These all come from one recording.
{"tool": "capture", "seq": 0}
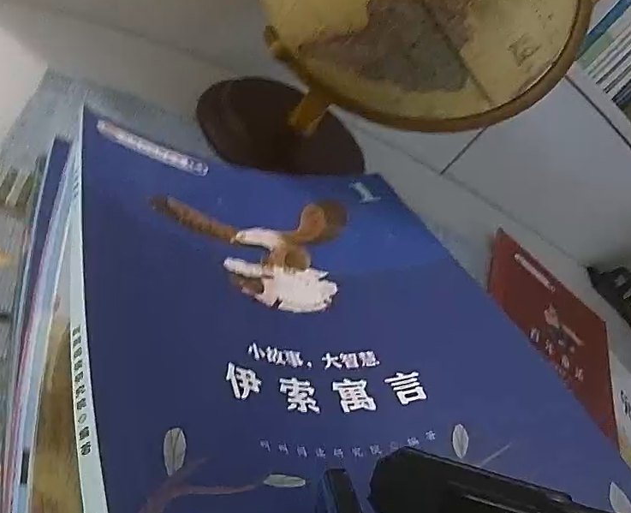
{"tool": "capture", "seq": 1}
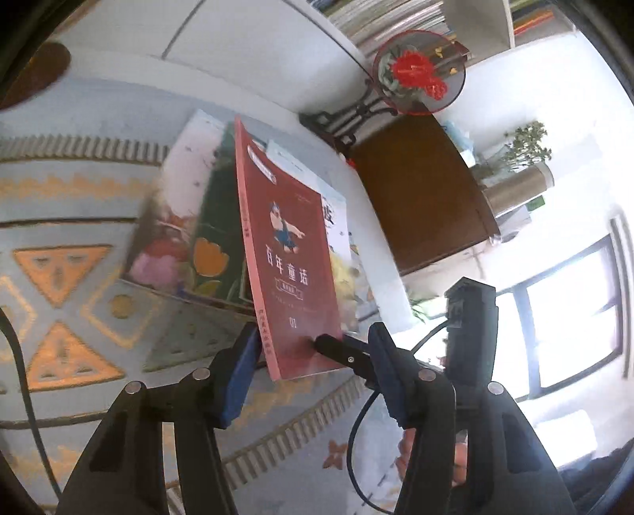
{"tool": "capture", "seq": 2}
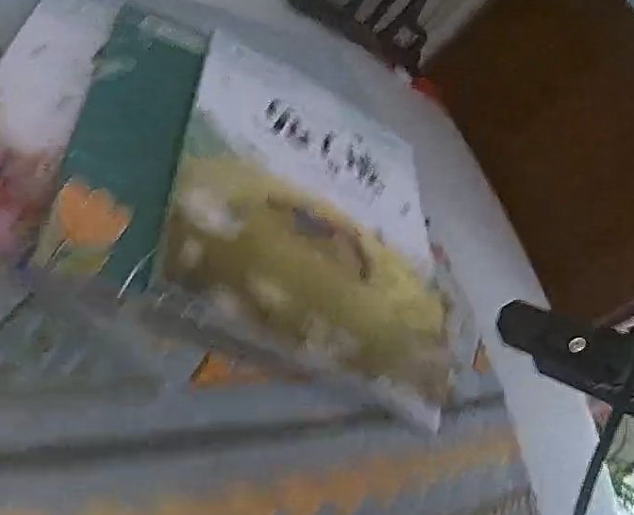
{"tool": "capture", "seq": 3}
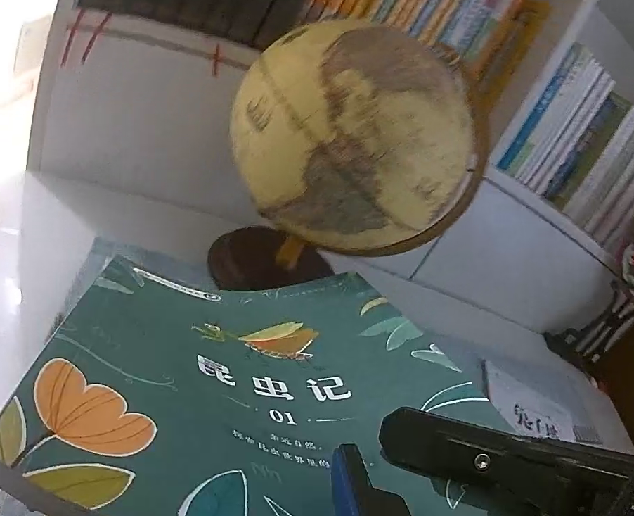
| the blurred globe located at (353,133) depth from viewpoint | 25.8 centimetres |
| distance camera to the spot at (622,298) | 60.6 centimetres |
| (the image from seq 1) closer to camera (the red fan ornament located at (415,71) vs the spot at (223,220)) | the spot at (223,220) |
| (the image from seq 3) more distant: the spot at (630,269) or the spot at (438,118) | the spot at (630,269) |
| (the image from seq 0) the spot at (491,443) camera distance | 14.7 centimetres |
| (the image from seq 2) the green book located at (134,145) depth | 25.7 centimetres |
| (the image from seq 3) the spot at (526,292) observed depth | 62.3 centimetres |
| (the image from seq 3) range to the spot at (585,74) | 47.3 centimetres |
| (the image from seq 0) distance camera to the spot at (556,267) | 60.4 centimetres |
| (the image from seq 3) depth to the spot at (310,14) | 41.5 centimetres |
